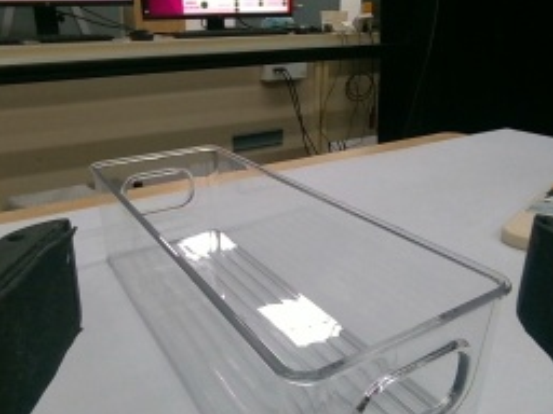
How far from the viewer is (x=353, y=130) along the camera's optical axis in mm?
1985

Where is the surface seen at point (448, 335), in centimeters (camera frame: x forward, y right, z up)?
(15.9, 5.7, -4.3)

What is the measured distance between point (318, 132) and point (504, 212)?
148.8cm

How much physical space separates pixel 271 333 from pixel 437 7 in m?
1.513

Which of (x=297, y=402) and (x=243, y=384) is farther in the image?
(x=243, y=384)

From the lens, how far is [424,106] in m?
1.623

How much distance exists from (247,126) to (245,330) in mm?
1611

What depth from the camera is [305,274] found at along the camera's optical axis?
290 mm

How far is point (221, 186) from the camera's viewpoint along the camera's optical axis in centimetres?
36.0

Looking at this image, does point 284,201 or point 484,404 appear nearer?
point 484,404

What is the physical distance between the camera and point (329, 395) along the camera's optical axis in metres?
0.136

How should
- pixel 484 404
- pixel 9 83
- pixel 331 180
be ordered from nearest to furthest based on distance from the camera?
pixel 484 404
pixel 331 180
pixel 9 83

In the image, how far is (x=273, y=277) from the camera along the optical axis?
0.319 m

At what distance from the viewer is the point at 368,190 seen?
490 mm

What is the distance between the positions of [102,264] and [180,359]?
153 mm

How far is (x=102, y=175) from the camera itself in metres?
0.302

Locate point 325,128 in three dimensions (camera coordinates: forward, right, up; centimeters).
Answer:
(190.7, 19.2, 31.8)
